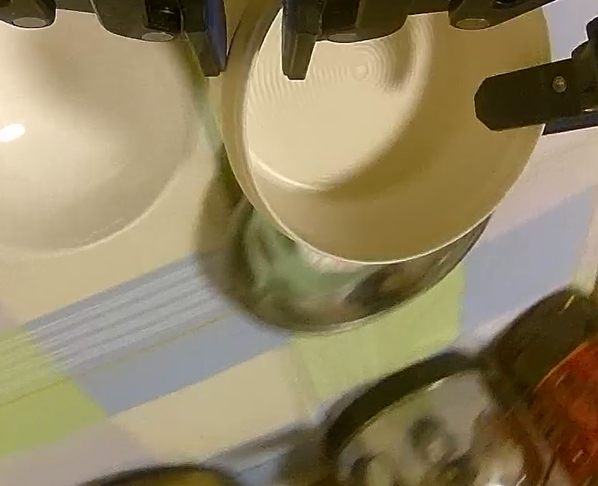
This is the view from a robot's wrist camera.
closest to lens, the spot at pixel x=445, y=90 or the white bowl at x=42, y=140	The spot at pixel x=445, y=90
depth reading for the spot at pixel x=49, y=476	20 in
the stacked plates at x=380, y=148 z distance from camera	8 in
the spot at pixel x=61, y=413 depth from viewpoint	18 in
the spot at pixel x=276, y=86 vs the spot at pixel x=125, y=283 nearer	The spot at pixel x=276, y=86
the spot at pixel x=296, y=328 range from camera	17 in
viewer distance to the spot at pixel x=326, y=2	4 in
